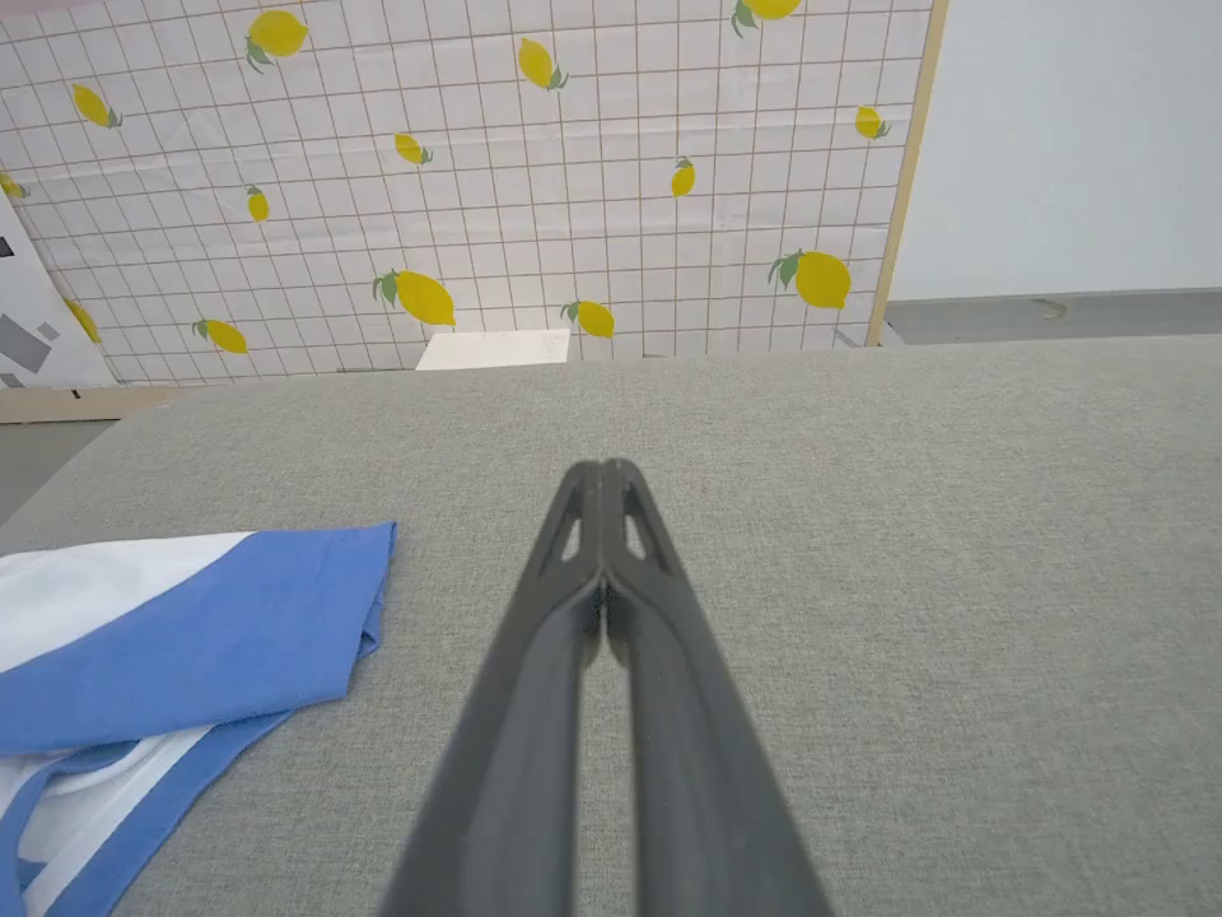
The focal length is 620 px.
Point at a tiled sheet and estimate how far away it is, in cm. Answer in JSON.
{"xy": [537, 218], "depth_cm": 86.9}
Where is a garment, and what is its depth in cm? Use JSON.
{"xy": [17, 704], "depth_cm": 20.9}
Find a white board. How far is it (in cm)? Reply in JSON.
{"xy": [1160, 144], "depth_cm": 93.9}
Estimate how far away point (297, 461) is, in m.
0.375
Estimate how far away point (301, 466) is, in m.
0.370
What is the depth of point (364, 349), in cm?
100.5
